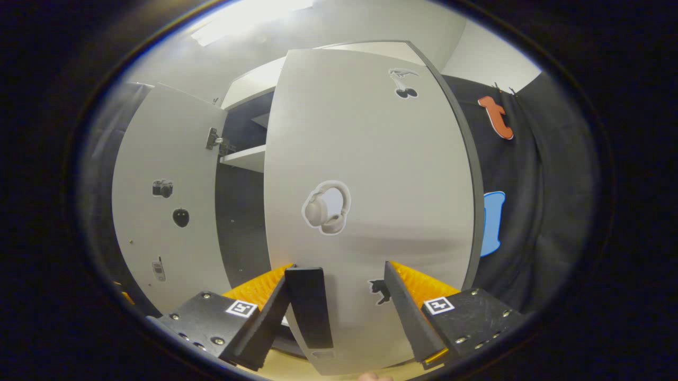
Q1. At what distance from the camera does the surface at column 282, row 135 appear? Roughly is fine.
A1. around 7 in

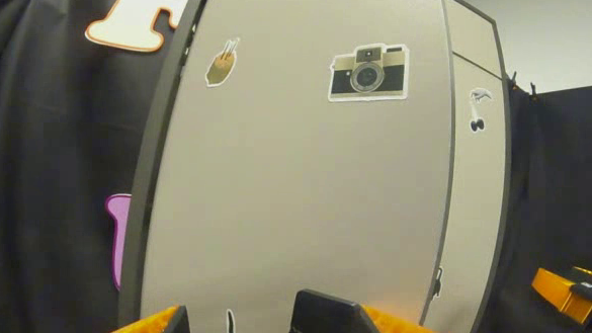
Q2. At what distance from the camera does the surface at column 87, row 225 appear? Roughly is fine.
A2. around 20 in

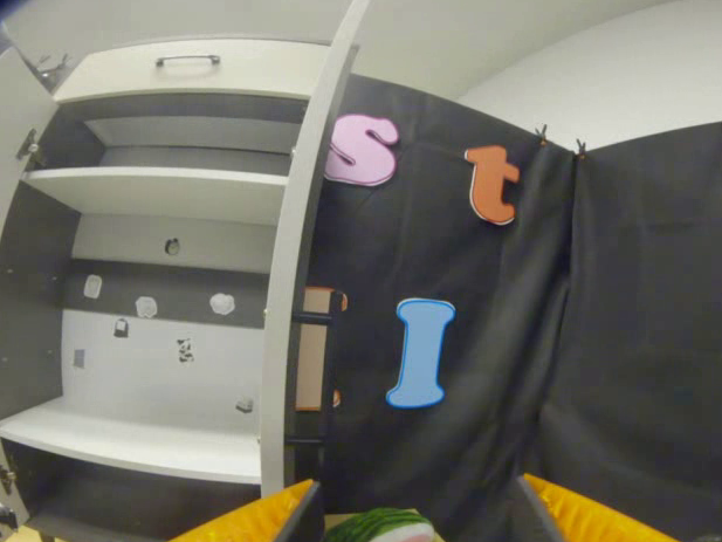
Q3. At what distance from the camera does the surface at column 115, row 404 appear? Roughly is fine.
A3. around 24 in

